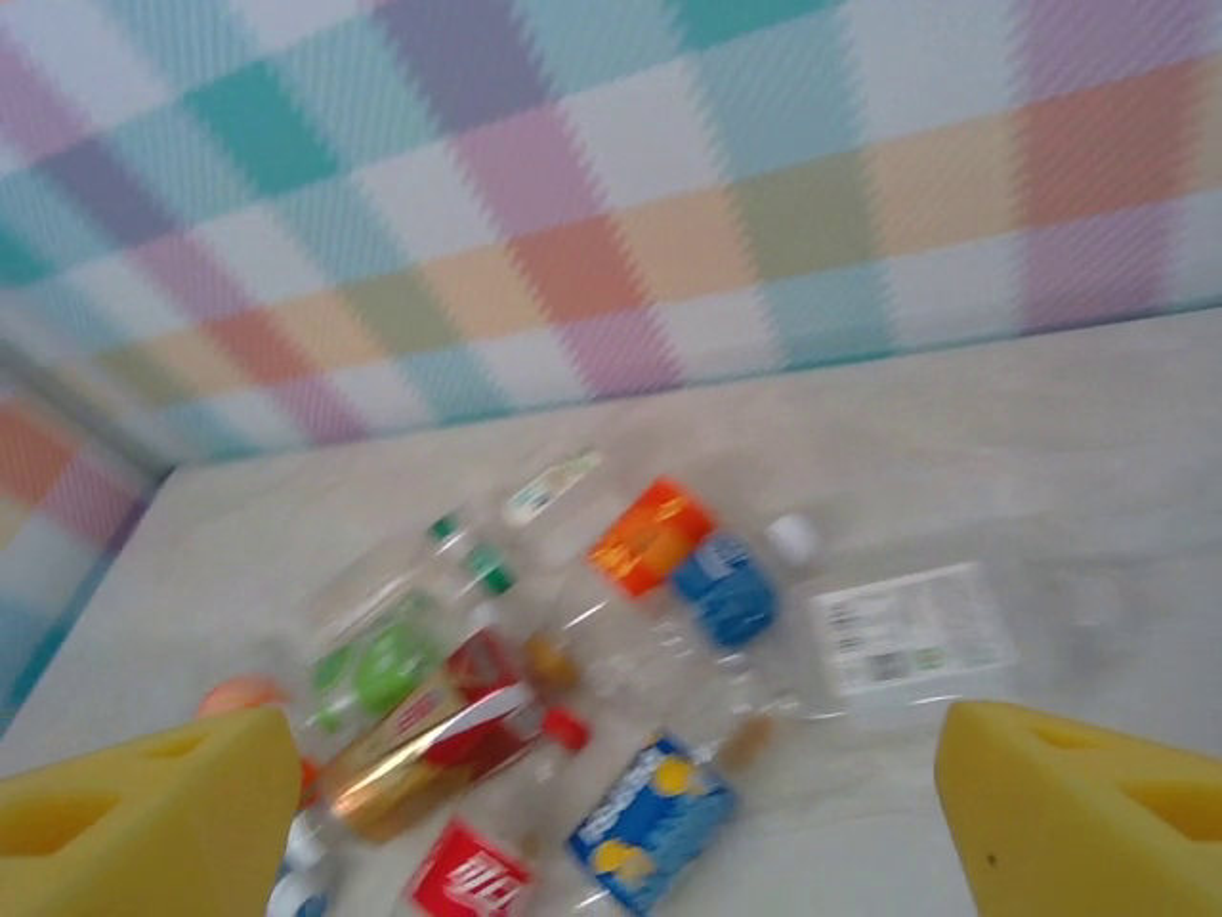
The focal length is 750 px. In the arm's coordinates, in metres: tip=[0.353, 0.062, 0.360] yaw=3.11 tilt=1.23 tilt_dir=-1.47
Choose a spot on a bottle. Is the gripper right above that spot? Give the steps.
Bottle: at (478, 870)
Where the gripper would land: below the image
Gap right in the image ≈ -0.185 m
Gap up in the image ≈ 0.072 m
Image right, in the arm's axes = (cos(yaw), sin(yaw)) = (cos(3.11), sin(3.11)) = (-1.000, 0.032)
Image up, in the arm's axes = (-sin(yaw), cos(yaw)) = (-0.032, -1.000)
Move = gap right × image right + gap up × image up = -0.185 × (-1.000, 0.032) + 0.072 × (-0.032, -1.000) = (0.183, -0.078) m
Goal = tip + move = (0.353, 0.062) + (0.183, -0.078) = (0.536, -0.016) m
Distance to move = √(0.183² + (-0.078)²) = 0.199 m
Lined up (within 0.02 m)? 0.199 ≥ 0.02, so no
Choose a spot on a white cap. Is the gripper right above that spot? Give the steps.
White cap: at (791, 533)
Where the gripper would land: below the image
Gap right in the image ≈ 0.006 m
Gap up in the image ≈ 0.243 m
Image right, in the arm's axes = (cos(yaw), sin(yaw)) = (cos(3.11), sin(3.11)) = (-1.000, 0.032)
Image up, in the arm's axes = (-sin(yaw), cos(yaw)) = (-0.032, -1.000)
Move = gap right × image right + gap up × image up = 0.006 × (-1.000, 0.032) + 0.243 × (-0.032, -1.000) = (-0.014, -0.243) m
Goal = tip + move = (0.353, 0.062) + (-0.014, -0.243) = (0.339, -0.181) m
Distance to move = √((-0.014)² + (-0.243)²) = 0.243 m
Lined up (within 0.02 m)? 0.243 ≥ 0.02, so no
